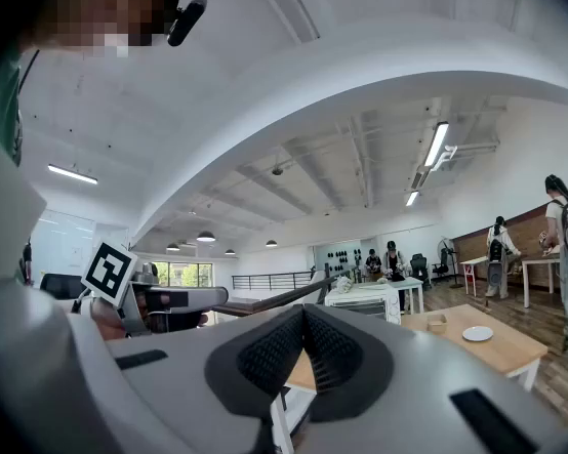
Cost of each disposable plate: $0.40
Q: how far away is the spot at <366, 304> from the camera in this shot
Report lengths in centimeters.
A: 77 cm.
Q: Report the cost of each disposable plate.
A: Each disposable plate costs $0.40.
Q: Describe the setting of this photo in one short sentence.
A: It is a large, bright indoor room with white walls, tables and several people.
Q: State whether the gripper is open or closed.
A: The gripper looks closed or nearly closed, with its black fingertips close together.
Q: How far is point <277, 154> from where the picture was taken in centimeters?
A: 333 cm.
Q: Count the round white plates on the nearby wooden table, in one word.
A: One
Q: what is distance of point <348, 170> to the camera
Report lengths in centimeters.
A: 393 cm.
